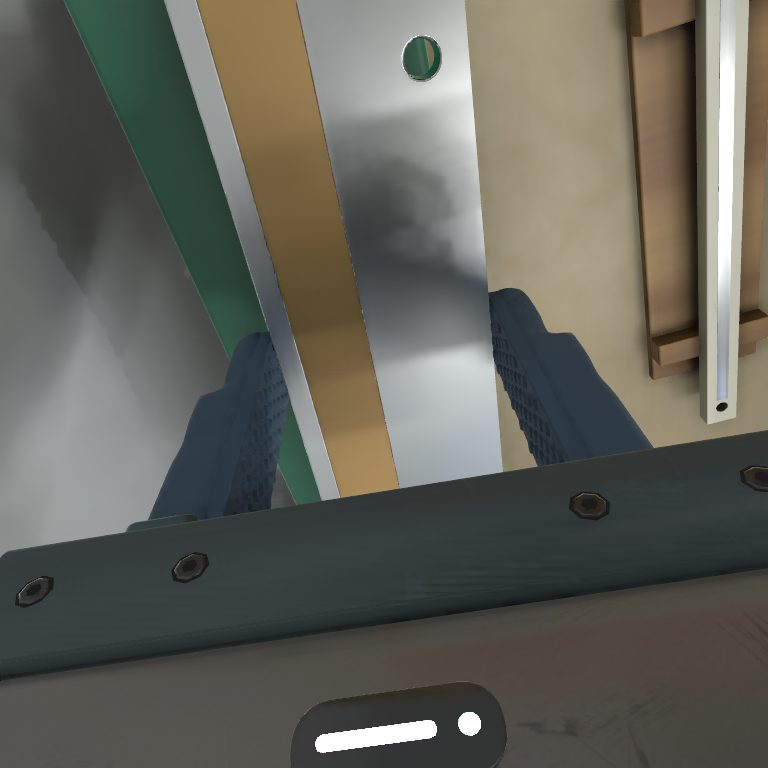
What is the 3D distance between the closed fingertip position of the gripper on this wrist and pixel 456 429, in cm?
3.5

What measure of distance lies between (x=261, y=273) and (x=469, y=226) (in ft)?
0.17

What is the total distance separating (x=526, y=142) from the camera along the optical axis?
0.750 feet

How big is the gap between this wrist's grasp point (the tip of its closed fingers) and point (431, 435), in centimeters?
3.2

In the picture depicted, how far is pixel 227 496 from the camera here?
0.339ft

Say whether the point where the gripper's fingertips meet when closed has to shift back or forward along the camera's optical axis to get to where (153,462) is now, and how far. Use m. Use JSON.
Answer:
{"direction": "forward", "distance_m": 0.059}

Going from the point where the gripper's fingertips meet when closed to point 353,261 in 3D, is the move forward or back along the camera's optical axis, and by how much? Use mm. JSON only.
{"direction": "back", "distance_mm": 21}

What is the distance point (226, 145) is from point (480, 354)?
0.271 feet

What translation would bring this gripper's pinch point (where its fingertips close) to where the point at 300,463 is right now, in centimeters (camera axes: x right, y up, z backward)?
(-3.4, -4.4, -6.9)

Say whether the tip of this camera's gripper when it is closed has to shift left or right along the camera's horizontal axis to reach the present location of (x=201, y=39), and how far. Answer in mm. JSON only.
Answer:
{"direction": "left", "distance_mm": 37}

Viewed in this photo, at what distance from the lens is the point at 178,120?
0.16 metres

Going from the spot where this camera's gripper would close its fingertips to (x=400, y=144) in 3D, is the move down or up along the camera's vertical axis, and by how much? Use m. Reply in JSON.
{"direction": "up", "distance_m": 0.042}

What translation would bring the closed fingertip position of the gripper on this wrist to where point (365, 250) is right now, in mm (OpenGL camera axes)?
(-5, 21, 22)

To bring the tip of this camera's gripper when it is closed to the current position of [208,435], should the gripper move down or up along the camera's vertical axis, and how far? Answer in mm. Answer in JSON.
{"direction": "down", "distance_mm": 23}

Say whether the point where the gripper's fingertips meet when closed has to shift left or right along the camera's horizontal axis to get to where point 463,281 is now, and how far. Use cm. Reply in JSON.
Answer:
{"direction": "right", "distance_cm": 2.0}

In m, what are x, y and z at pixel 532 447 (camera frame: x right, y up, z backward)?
(0.032, -0.014, -0.125)

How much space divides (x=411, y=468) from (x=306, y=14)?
4.80 inches

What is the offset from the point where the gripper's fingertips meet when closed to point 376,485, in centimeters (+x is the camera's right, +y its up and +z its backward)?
(-0.2, -4.4, -1.9)

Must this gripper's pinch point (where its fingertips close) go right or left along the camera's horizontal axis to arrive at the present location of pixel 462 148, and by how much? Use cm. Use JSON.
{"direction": "right", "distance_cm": 1.8}

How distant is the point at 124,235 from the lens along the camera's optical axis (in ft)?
0.79
